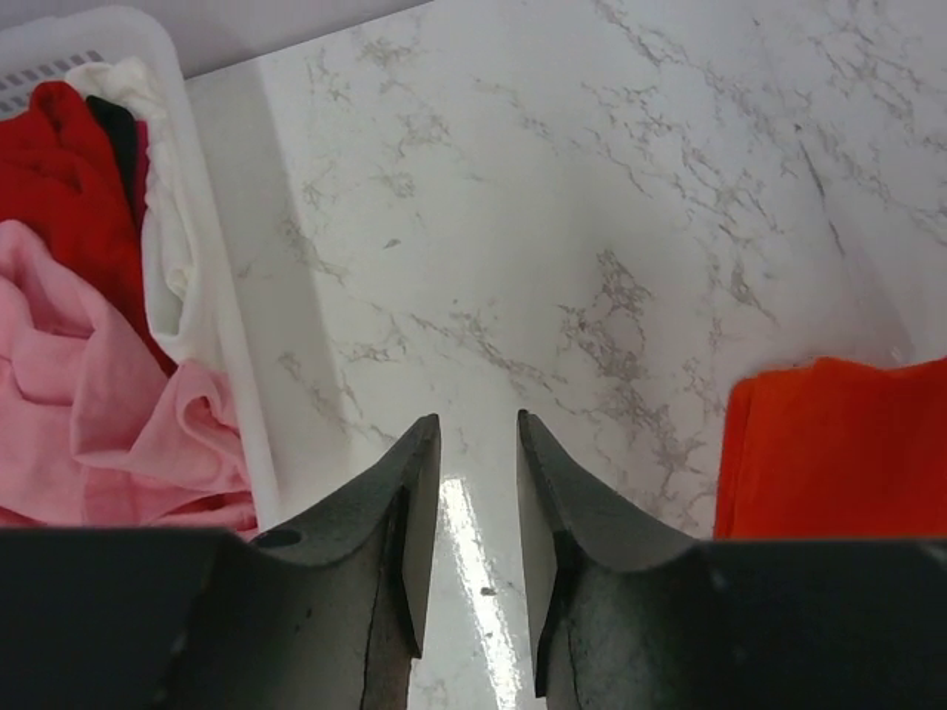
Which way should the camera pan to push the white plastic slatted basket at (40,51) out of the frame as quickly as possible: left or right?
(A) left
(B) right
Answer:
B
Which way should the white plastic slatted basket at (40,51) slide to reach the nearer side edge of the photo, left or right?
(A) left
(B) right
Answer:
A
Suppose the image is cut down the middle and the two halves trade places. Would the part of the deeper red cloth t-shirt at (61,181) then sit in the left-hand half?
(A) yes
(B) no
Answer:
B
